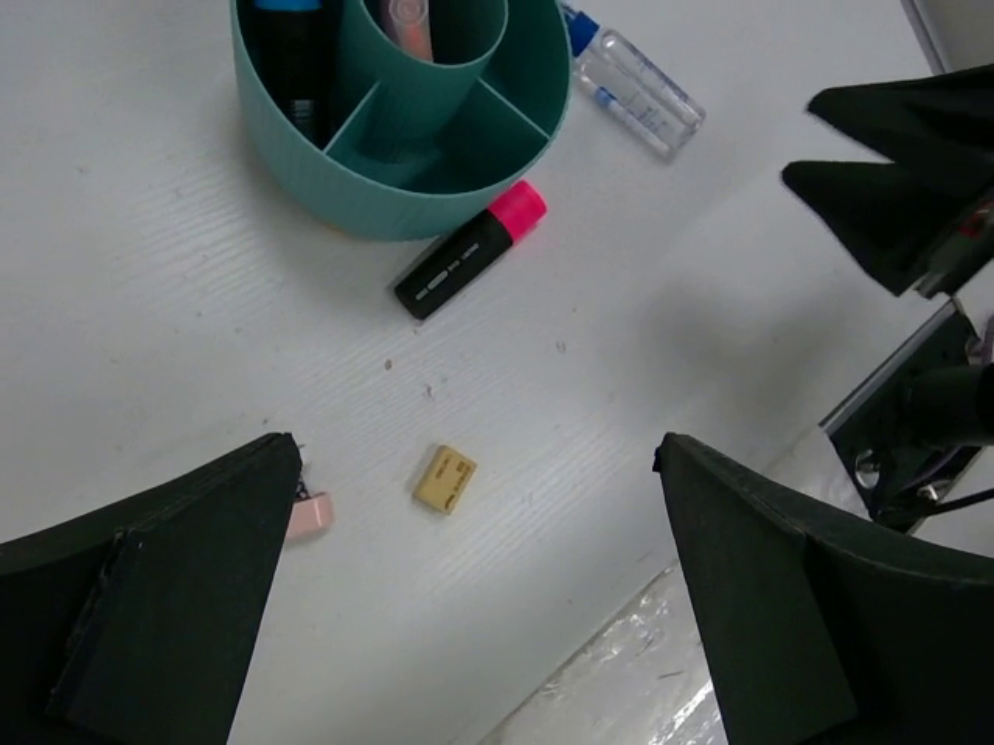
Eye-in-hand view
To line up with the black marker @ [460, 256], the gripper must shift left.
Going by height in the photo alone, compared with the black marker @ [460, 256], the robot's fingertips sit lower.
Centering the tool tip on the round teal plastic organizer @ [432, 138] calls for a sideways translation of 0.028 meters to the left.
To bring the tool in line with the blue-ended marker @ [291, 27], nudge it left.
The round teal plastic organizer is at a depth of 0.300 meters.
